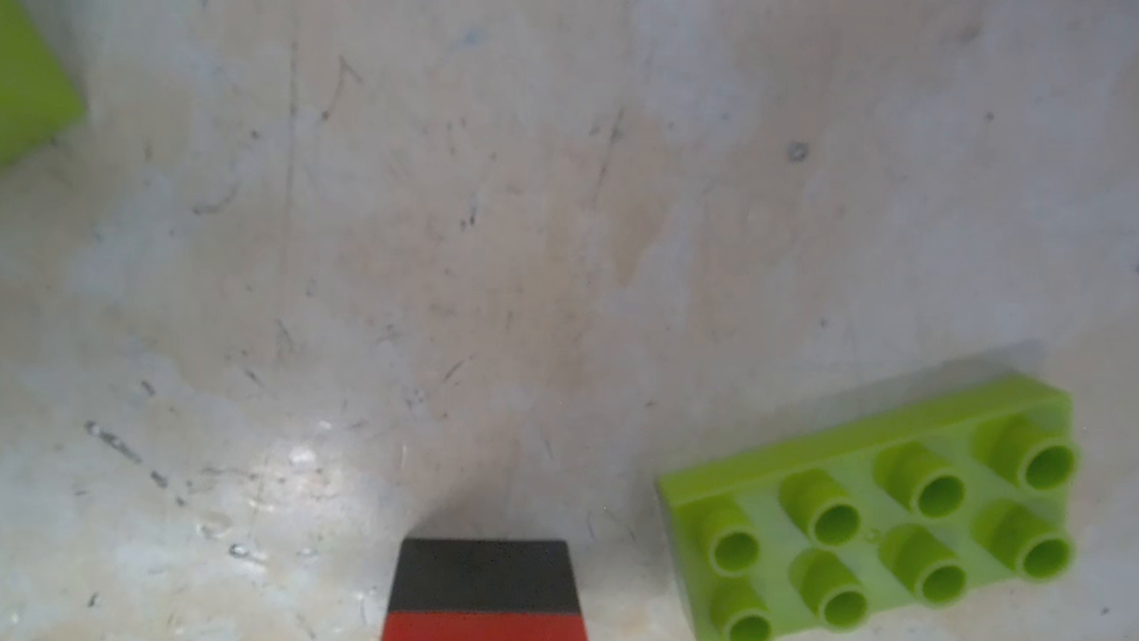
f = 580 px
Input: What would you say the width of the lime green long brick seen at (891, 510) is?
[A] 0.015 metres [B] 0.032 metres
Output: B
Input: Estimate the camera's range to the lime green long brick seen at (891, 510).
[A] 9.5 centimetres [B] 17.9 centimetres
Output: A
